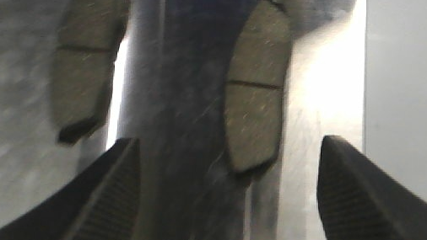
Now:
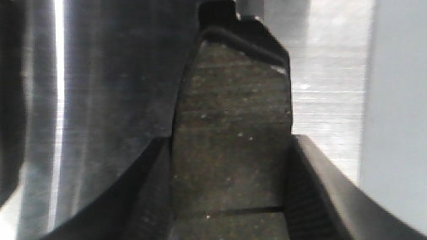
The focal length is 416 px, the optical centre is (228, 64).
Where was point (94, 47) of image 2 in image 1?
[174, 23]
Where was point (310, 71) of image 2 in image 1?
[321, 48]
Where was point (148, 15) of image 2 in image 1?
[211, 5]
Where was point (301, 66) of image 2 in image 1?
[315, 44]
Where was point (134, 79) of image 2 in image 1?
[197, 46]
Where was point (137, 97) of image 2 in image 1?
[198, 59]
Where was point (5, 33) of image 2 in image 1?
[123, 3]
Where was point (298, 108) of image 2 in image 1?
[312, 74]
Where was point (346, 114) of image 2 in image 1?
[349, 82]
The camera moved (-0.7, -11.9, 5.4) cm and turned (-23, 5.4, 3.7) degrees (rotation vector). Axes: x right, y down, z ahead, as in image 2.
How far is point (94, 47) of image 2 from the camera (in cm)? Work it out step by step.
In image 1: (174, 23)
Lens distortion: small
Corrected for the turn = (174, 23) rotated by (23, -5.4, -3.7) degrees = (114, -160)
Shift in y = -160 - 47 = -207 px
Pixels from centre = -160 - 64 = -224 px
Depth = (focal length * move down - pixels from centre * move ahead) / shift = (416 * (-11.9) - (-224) * 5.4) / (-207) = (-4950.4 - (-1209.6)) / (-207) = -3740.8 / (-207) = 18.1 cm
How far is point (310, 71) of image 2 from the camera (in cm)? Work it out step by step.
In image 1: (321, 48)
Lens distortion: small
Corrected for the turn = (321, 48) rotated by (23, -5.4, -3.7) degrees = (281, -135)
Shift in y = -135 - 71 = -206 px
Pixels from centre = -135 - 64 = -199 px
Depth = (focal length * move down - pixels from centre * move ahead) / shift = (416 * (-11.9) - (-199) * 5.4) / (-206) = (-4950.4 - (-1074.6)) / (-206) = -3875.8 / (-206) = 18.8 cm
